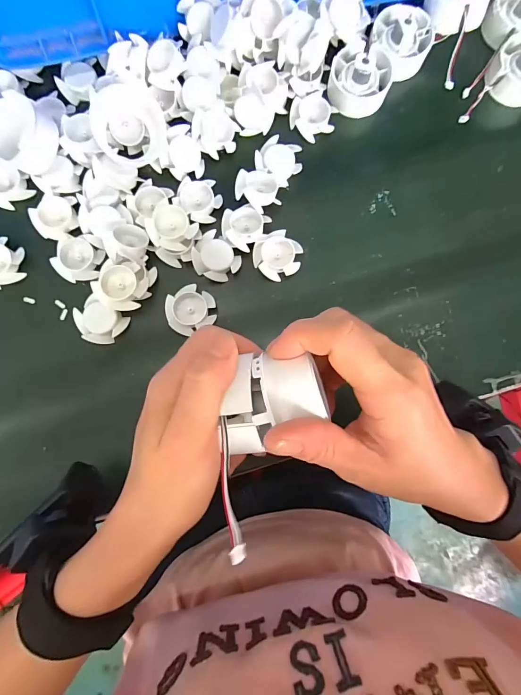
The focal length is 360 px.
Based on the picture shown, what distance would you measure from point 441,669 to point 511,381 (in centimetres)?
22.4

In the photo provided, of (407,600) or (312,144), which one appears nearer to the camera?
(407,600)

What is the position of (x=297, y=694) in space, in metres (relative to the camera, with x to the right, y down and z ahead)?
(0.018, 0.173, 0.177)

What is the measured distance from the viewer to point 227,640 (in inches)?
8.31

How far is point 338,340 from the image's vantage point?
158 millimetres

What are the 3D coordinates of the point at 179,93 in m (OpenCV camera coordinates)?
(-0.070, -0.220, 0.308)

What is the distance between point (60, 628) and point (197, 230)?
0.271 m

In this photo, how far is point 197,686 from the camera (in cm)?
18.7

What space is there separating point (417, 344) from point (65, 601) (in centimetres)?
29.4

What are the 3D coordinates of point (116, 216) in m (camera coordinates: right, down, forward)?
(-0.119, -0.108, 0.294)

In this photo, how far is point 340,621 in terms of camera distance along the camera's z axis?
0.690 feet

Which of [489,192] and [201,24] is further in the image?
[489,192]

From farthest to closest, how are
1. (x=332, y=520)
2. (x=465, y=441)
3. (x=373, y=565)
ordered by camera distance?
(x=332, y=520) → (x=373, y=565) → (x=465, y=441)

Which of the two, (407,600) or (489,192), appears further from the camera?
(489,192)

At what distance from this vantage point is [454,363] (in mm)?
304

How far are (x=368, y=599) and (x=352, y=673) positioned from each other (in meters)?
0.043

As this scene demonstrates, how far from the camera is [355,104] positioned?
0.320 metres

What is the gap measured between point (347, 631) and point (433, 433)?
127 mm

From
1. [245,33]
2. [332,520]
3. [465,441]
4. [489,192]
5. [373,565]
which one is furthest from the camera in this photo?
[332,520]

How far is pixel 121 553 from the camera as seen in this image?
17.3 cm

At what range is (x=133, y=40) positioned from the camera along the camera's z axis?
29.1 cm

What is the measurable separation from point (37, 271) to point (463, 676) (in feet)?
1.259

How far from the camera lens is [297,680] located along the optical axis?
0.183 m
